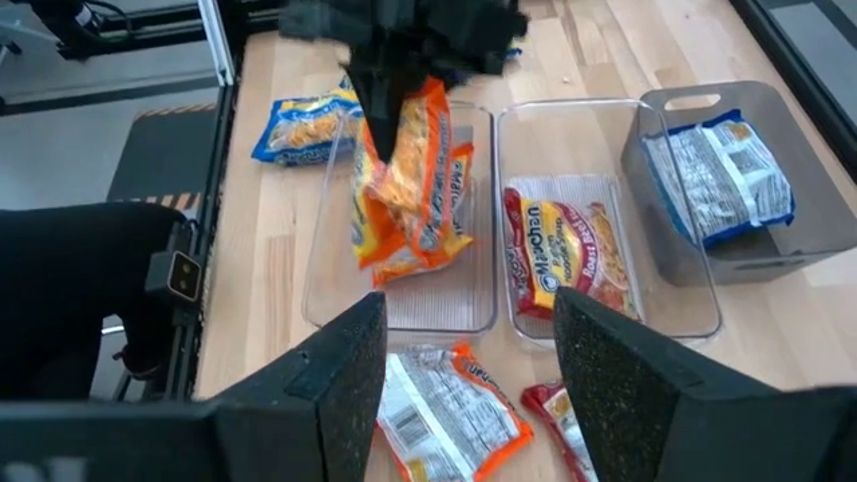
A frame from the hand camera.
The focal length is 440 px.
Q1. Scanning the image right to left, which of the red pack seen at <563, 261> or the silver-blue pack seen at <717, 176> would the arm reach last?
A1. The red pack.

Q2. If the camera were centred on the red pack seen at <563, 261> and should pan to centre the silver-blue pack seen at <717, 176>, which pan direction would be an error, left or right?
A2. Left.

